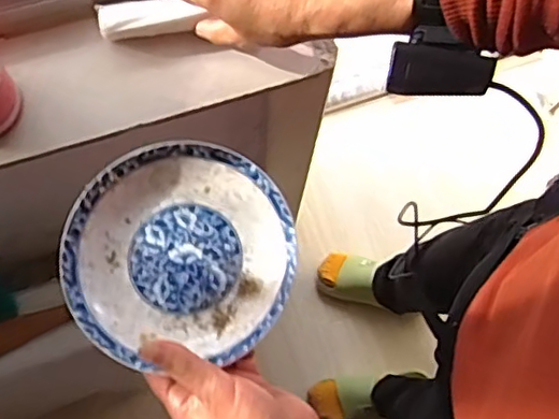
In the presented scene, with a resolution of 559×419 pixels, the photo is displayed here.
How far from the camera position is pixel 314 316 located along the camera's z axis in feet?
4.412

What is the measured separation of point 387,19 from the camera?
43.0 centimetres

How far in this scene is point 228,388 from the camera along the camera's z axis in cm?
39.5

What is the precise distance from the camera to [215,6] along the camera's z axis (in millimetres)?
462

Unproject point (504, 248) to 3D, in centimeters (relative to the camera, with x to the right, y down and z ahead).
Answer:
(19.9, 3.5, 56.0)

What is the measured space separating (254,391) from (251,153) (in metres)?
0.319

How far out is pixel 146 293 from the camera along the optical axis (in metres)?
0.442

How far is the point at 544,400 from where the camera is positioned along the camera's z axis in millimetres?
294

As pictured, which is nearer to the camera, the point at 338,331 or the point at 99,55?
the point at 99,55

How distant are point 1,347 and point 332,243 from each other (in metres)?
0.791

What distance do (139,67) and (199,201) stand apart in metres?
0.149

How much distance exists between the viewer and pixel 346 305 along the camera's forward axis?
1349 mm

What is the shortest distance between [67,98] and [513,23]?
347 millimetres

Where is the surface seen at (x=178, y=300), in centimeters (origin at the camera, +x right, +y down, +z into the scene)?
(-6.8, 6.2, 44.0)

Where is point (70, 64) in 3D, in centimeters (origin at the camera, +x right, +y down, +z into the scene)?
(-17.2, -11.9, 53.3)

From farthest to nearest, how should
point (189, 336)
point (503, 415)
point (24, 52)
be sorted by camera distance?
point (24, 52), point (189, 336), point (503, 415)

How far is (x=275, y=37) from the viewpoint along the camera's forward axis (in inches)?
18.13

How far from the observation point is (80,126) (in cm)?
52.4

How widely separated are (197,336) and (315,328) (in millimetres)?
936

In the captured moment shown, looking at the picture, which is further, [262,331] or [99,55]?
[99,55]

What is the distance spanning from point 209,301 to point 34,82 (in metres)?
0.241

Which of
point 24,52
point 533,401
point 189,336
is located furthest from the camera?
point 24,52

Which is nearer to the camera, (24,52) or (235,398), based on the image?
(235,398)
